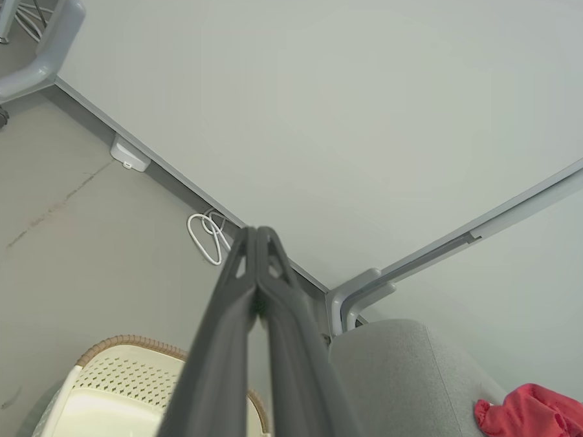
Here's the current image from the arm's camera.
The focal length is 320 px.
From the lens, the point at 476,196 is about 785mm away.
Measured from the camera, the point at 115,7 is 557mm away.
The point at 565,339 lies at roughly 1098mm from the camera.
